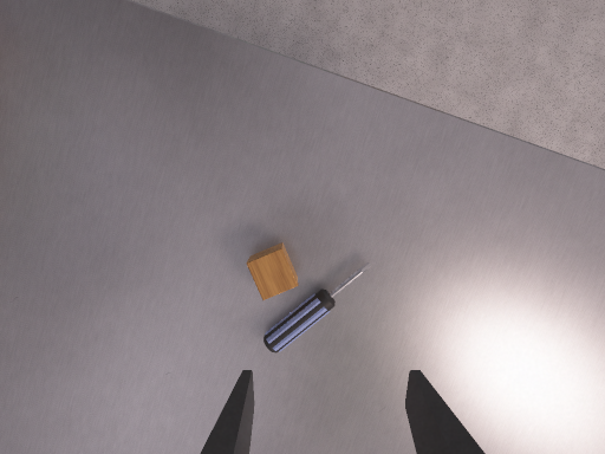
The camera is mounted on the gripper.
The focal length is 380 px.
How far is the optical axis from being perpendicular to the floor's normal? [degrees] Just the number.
83
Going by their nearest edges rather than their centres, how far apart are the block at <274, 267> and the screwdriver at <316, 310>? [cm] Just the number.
2.1
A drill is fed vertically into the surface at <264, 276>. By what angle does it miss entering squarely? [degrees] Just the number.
0
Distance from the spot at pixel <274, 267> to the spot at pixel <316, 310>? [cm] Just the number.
5.9
